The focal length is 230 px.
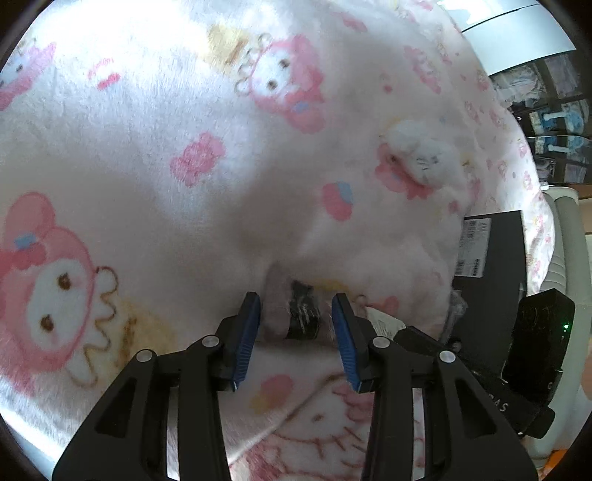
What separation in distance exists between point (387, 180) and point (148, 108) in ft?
0.564

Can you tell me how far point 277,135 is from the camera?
120mm

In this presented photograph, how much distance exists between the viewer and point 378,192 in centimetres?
16.1

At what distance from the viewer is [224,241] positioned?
0.340ft

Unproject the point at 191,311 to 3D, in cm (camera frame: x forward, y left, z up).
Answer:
(9.5, 4.9, -3.3)

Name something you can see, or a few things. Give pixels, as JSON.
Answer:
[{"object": "dark container", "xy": [492, 274]}]

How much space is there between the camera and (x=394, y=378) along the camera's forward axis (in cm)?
5.5

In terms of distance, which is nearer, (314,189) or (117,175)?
(117,175)

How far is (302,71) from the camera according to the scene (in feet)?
0.408

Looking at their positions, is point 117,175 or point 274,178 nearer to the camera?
point 117,175

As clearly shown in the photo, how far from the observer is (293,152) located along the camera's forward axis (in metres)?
0.125

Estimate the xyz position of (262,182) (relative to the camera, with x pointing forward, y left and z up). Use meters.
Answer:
(0.114, 0.017, 0.030)

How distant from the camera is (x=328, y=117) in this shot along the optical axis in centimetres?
14.0

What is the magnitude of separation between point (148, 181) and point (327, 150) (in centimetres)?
10.8

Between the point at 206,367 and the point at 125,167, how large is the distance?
89 mm

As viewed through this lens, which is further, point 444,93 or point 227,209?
point 444,93

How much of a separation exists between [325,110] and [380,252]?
0.109 metres

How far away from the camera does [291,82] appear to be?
122mm
